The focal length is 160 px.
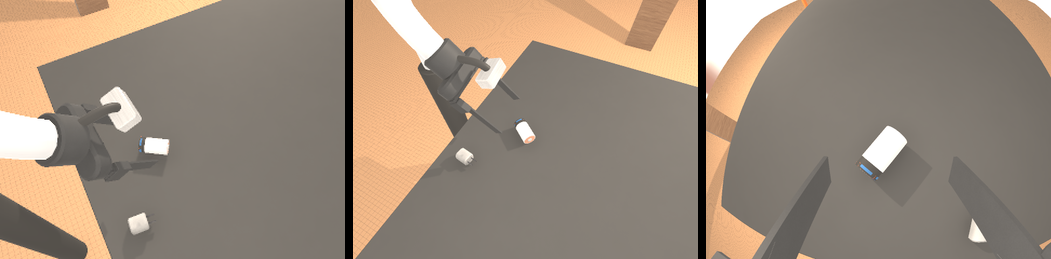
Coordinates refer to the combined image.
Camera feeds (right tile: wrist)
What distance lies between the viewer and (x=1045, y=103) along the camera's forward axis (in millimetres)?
182

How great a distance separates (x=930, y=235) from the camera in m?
0.15

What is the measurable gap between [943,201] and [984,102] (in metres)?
0.17

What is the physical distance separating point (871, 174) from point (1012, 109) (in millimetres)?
250

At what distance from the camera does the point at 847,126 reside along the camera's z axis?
23.1 centimetres

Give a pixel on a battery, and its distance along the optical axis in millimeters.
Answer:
[881,152], 173 millimeters

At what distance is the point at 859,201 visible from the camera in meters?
0.19

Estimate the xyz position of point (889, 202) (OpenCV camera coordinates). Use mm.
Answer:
(13, 91, 180)

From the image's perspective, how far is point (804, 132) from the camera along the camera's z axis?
239 millimetres

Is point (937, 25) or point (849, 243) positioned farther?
point (937, 25)

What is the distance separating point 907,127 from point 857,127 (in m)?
0.07

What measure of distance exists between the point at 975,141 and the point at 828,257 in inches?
10.44

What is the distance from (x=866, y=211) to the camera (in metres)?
0.18

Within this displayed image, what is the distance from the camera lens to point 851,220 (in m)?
0.18

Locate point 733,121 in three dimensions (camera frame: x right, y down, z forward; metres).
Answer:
(-1.557, -0.090, 1.160)

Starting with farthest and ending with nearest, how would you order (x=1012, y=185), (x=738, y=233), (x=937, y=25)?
(x=738, y=233), (x=937, y=25), (x=1012, y=185)

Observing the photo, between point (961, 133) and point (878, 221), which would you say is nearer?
point (878, 221)

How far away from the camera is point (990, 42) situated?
0.26m
